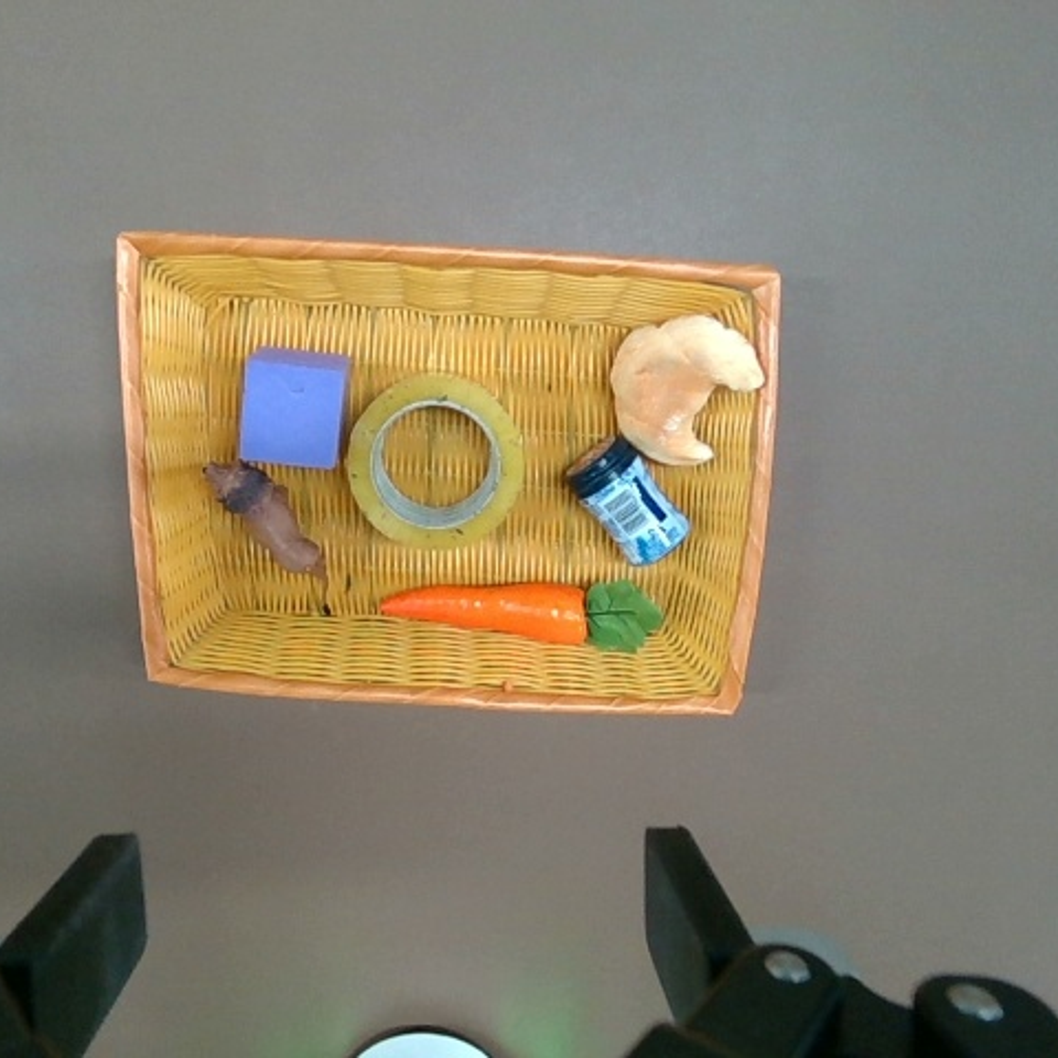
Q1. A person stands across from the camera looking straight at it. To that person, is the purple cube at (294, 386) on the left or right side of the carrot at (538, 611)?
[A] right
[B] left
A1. [A]

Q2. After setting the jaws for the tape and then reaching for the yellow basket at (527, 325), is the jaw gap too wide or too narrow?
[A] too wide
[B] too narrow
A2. [B]

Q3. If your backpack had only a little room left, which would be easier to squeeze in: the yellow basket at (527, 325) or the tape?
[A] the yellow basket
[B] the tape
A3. [B]

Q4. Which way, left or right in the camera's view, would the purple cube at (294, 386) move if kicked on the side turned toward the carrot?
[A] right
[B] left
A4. [B]

